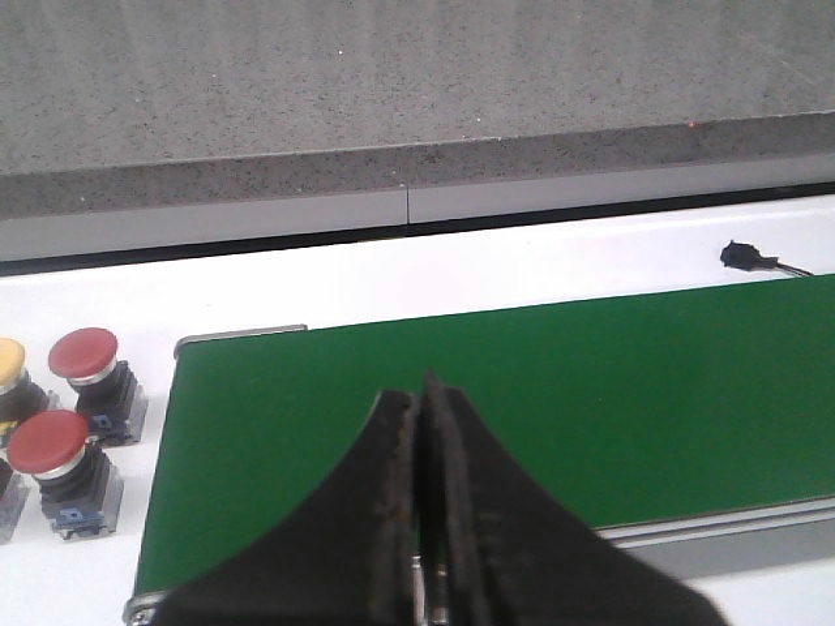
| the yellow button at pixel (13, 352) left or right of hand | left |
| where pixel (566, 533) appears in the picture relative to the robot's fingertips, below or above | below |
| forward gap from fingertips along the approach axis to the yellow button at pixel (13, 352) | 249 millimetres |
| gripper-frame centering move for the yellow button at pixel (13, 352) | 233 millimetres left, then 98 millimetres down |
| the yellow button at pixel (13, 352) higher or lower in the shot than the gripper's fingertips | higher |
